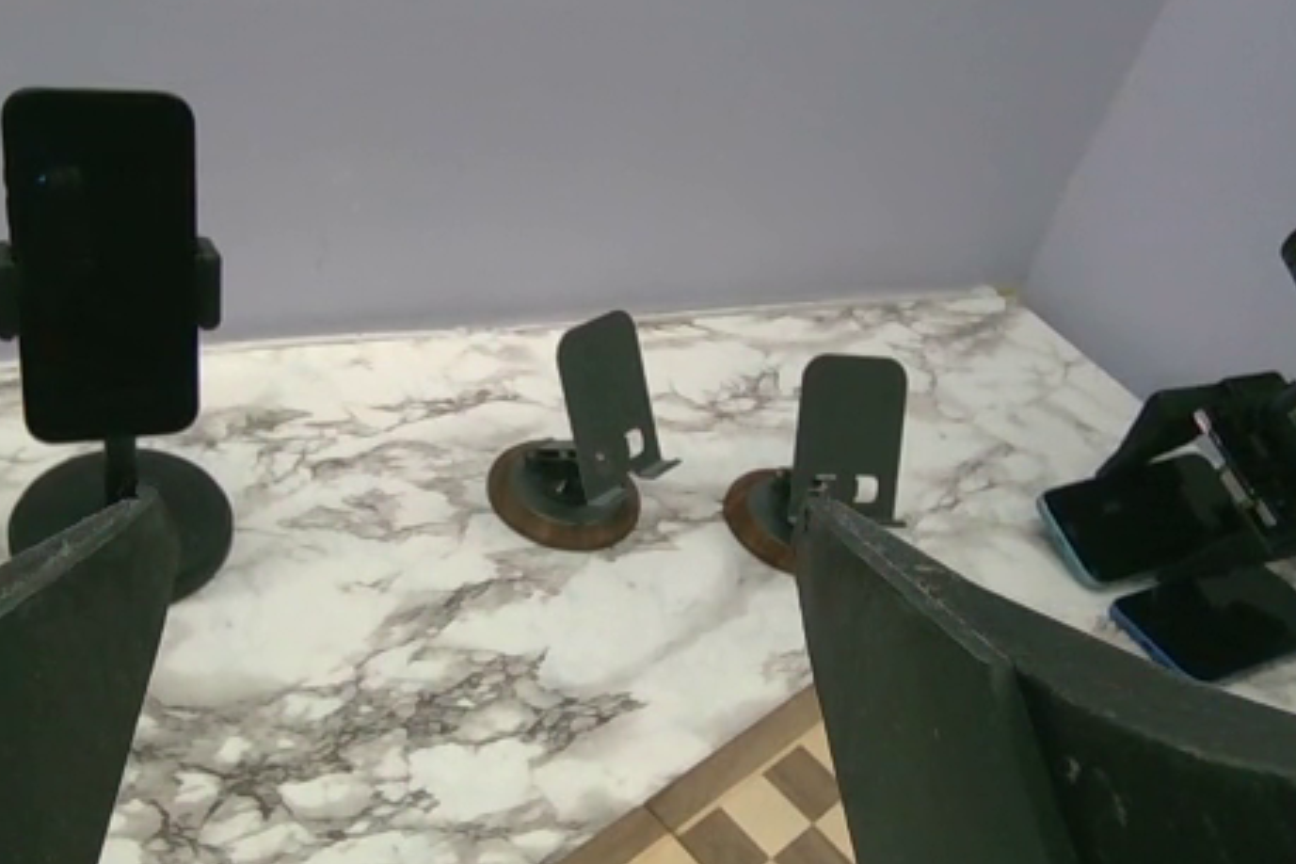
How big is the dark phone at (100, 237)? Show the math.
Actual span: about 14.4 cm
Endpoints: (96, 92), (107, 436)
Apparent span = sqrt((107 - 96)^2 + (436 - 92)^2) = 344 px
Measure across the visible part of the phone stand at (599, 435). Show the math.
Actual span: about 12.1 cm
Endpoints: (542, 543), (641, 359)
Apparent span = sqrt((641 - 542)^2 + (543 - 359)^2) = 209 px
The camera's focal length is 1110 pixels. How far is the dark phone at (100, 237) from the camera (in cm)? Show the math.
Depth = focal length * actual span / apparent span = 1110 * 14.4 / 344 = 46.5 cm
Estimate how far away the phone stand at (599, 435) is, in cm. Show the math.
Depth = focal length * actual span / apparent span = 1110 * 12.1 / 209 = 64.3 cm
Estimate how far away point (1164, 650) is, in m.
0.65
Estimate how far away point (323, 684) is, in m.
0.54
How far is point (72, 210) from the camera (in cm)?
42.7
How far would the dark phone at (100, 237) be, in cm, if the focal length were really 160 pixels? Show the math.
Depth = focal length * actual span / apparent span = 160 * 14.4 / 344 = 6.7 cm
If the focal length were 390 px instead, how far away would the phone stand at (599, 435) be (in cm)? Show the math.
Depth = focal length * actual span / apparent span = 390 * 12.1 / 209 = 22.6 cm
